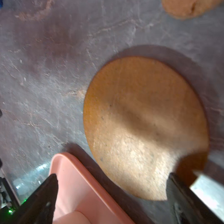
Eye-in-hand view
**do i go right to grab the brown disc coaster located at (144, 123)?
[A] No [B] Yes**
[B] Yes

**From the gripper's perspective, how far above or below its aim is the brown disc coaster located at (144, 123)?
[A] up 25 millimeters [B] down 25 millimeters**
[A] up 25 millimeters

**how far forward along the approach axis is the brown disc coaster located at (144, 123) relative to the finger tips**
28 millimeters.

